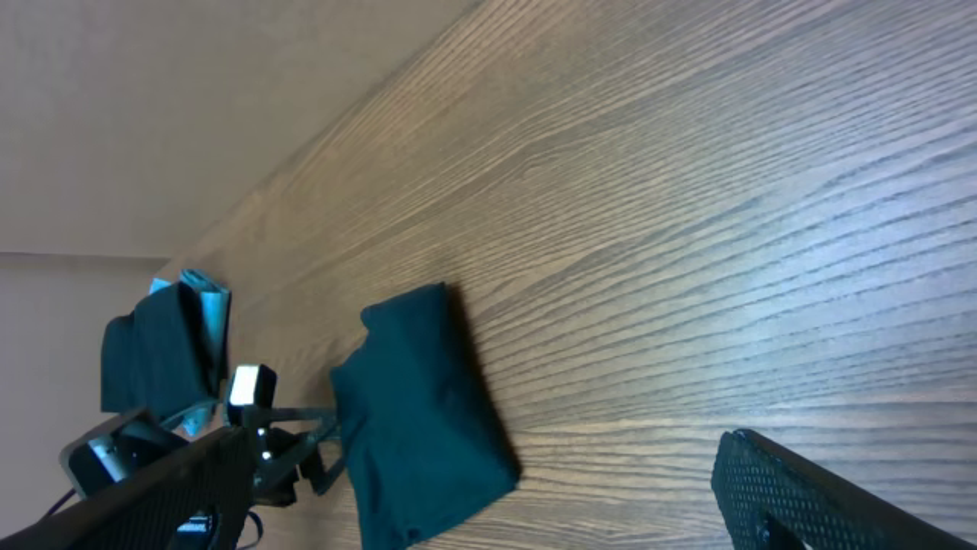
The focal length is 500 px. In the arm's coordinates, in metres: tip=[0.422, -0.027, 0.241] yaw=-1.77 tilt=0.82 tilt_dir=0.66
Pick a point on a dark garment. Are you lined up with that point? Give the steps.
Dark garment: pixel (432, 466)
Spot straight below the gripper: (757, 357)
Error right in the picture ≈ -0.231 m
Error up in the picture ≈ -0.100 m
Picture right, in the arm's axes = (cos(yaw), sin(yaw)) = (cos(-1.77), sin(-1.77)) = (-0.198, -0.980)
Picture up, in the arm's axes = (-sin(yaw), cos(yaw)) = (0.980, -0.198)
Move = error right × picture right + error up × picture up = -0.231 × (-0.198, -0.980) + (-0.100) × (0.980, -0.198) = (-0.052, 0.246) m
New position = tip + move = (0.422, -0.027) + (-0.052, 0.246) = (0.370, 0.219) m
Length of the move = √((-0.052)² + 0.246²) = 0.251 m
Lined up (within 0.02 m)? 0.251 ≥ 0.02, so no
